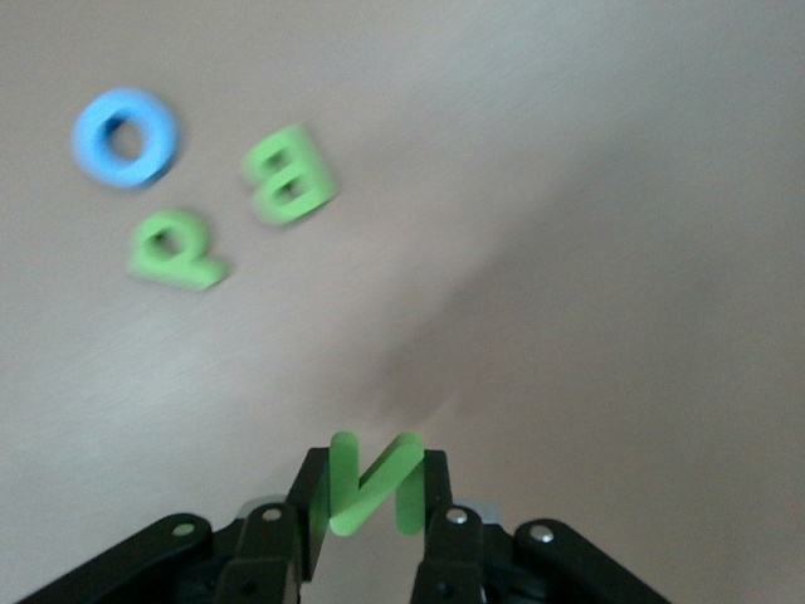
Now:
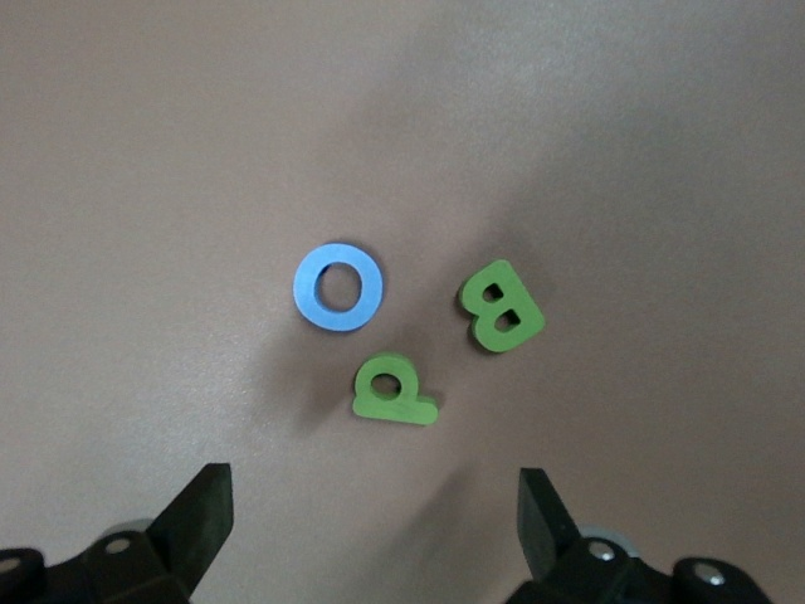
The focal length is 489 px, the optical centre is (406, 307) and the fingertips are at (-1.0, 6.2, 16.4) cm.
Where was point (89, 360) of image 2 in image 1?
out of view
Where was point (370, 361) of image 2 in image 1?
[147, 220]
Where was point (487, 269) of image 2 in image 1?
[273, 137]
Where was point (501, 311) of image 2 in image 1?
[283, 181]
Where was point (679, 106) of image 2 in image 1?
out of view
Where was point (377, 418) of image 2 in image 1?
[147, 279]
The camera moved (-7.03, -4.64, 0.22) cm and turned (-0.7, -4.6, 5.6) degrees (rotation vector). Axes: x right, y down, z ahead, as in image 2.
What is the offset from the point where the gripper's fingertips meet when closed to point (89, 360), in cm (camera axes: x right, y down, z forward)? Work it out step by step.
In image 1: out of view, so can't triangulate
Estimated depth ≈ 18.8 cm
Right of the camera = (x - centre x) · depth / focal length = (89 - 406) · 18.8 / 489 = -12.2 cm
Down from the camera = (y - centre y) · depth / focal length = (360 - 307) · 18.8 / 489 = 2.0 cm
Offset = (right, down, depth) - fingertips = (-12.2, 2.0, 18.8) - (-1.0, 6.2, 16.4) = (-11.2, -4.2, 2.4) cm
Between the fingers? no
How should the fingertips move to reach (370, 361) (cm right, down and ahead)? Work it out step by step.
In image 1: (147, 220)
Lens distortion: small
With the camera's turn undone = (147, 220) rotated by (0.7, 4.6, -5.6) degrees = (188, 240)
Shift in x = 188 - 370 = -182 px
Pixels from centre = 188 - 406 = -218 px
Depth = (focal length · move right - pixels from centre · move ahead) / shift = (489 · (-7.03) - (-218) · 0.22) / (-182) = (-3437.67 - (-47.96)) / (-182) = -3389.71 / (-182) = 18.6 cm
Right of the camera = (x - centre x) · depth / focal length = (370 - 406) · 18.6 / 489 = -1.4 cm
Down from the camera = (y - centre y) · depth / focal length = (361 - 307) · 18.6 / 489 = 2.1 cm
Offset = (right, down, depth) - fingertips = (-1.4, 2.1, 18.6) - (-1.0, 6.2, 16.4) = (-0.4, -4.1, 2.2) cm
Between the fingers? no
